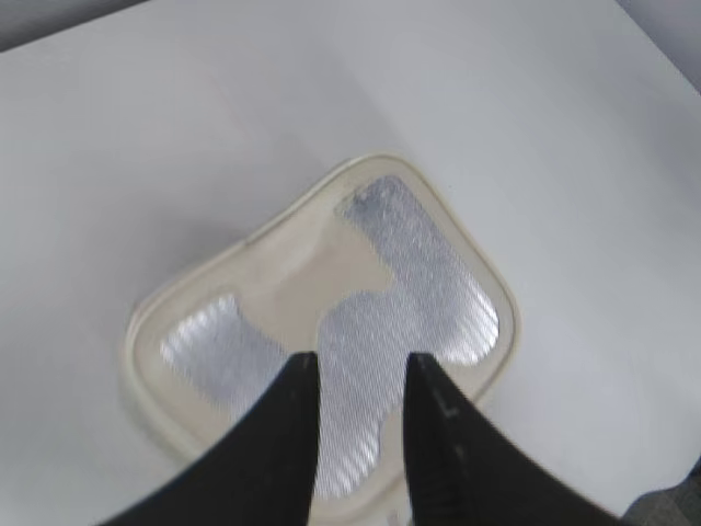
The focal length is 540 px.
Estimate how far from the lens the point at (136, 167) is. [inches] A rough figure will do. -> 16
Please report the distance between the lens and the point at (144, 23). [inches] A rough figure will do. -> 18
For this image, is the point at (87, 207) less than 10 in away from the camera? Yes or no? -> no
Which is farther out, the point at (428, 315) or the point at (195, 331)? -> point at (428, 315)
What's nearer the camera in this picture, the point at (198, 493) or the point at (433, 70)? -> point at (198, 493)
